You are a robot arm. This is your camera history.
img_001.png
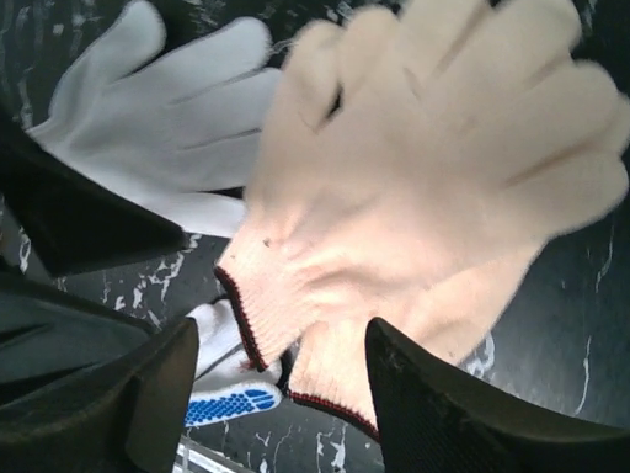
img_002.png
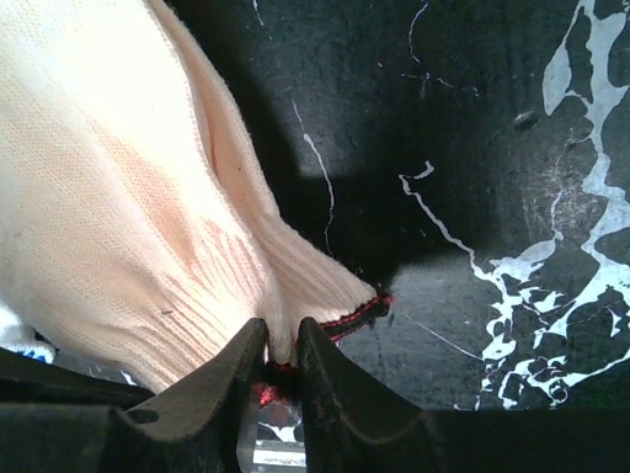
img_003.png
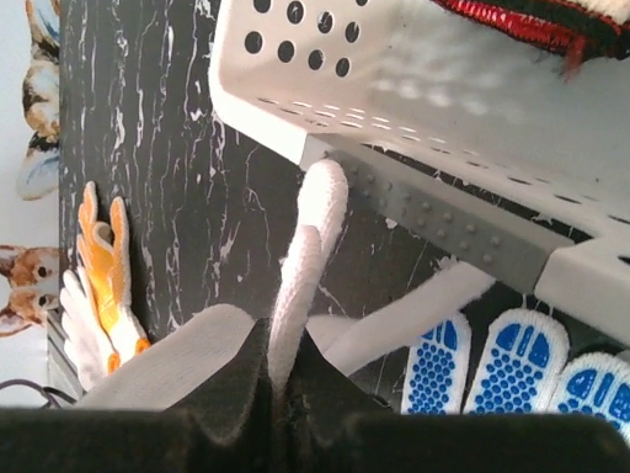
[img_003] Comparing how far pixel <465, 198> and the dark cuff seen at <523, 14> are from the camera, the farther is the dark cuff seen at <523, 14>.
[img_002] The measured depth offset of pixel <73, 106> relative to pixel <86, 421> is 12.2 cm.
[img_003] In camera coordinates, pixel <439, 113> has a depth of 21.0 cm.
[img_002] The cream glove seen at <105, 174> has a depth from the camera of 15.9 cm.
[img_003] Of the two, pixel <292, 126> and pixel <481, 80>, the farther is pixel <481, 80>.
